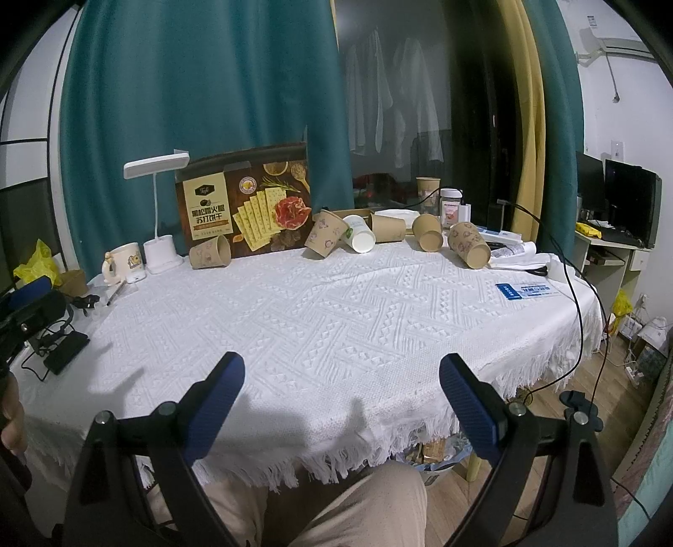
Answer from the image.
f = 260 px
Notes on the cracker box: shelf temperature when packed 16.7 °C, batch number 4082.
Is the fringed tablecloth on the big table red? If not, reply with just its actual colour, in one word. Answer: White
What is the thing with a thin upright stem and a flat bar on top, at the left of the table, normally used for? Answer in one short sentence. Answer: It is a desk lamp, normally used to light up a work area.
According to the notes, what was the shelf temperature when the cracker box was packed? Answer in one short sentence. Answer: The shelf temperature was 16.7 °C when the cracker box was packed.
what depth is the blue card at pixel (x=526, y=290) at
Measure in cm. Leave out the unit. Answer: 36.1
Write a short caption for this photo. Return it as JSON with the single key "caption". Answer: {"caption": "Paper cups and a cracker box on a cloth-covered table in front of curtains"}
Which of the white-clothed table at pixel (x=336, y=312) and the mug at pixel (x=124, y=260) is the camera farther from? Answer: mug
